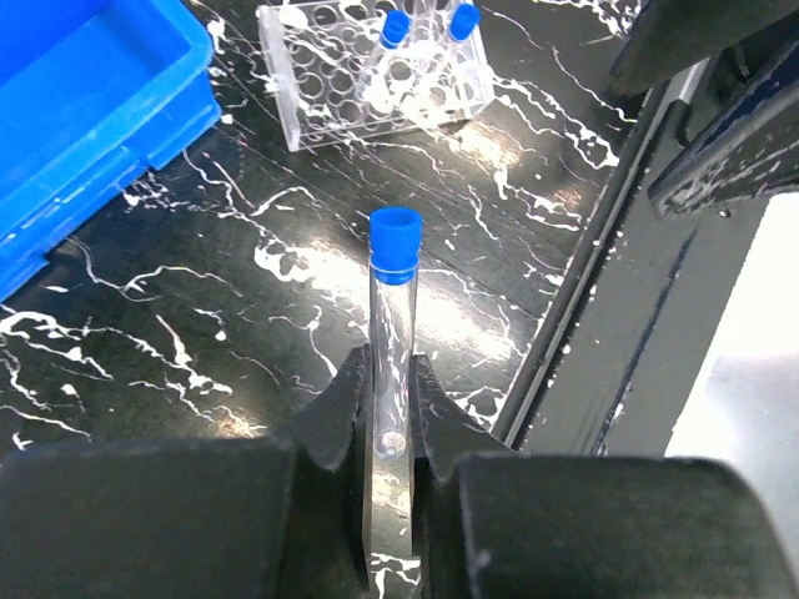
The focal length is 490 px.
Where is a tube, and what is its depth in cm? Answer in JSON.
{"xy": [395, 227], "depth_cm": 11.3}
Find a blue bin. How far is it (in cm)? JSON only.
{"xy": [106, 96], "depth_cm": 28.4}
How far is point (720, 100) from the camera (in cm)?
38.3
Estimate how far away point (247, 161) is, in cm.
30.7
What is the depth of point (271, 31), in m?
0.279
